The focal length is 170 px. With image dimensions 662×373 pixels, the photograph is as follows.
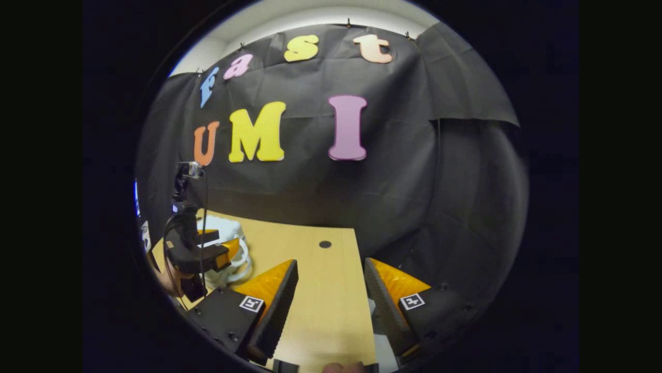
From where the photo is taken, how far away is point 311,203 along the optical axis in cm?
83.5

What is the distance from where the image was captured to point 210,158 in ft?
2.545

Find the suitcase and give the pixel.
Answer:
(233, 229)

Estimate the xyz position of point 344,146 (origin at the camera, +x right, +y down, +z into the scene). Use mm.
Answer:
(72, -279, 708)

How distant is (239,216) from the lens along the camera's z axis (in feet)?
2.934

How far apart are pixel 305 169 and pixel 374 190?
340 mm

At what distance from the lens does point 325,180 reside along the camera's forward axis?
2.567ft

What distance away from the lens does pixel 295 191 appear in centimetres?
82.0

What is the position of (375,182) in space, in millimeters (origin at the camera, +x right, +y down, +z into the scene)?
(220, -108, 763)

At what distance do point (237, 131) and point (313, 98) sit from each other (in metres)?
0.432

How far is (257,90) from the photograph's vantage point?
63.9cm

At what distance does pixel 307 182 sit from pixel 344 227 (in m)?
0.323

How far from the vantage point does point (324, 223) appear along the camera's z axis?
87.0 cm

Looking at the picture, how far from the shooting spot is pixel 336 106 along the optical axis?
0.639 m

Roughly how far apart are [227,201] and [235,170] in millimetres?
206
